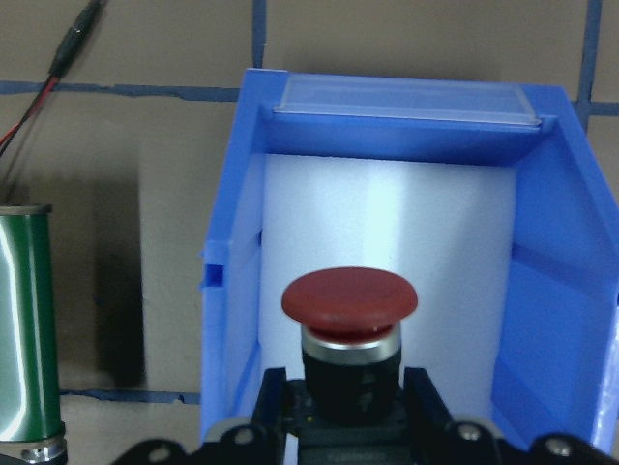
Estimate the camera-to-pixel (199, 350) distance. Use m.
0.355 m.
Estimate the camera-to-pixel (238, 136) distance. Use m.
0.245 m.
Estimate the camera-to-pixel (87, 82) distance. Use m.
0.327 m.
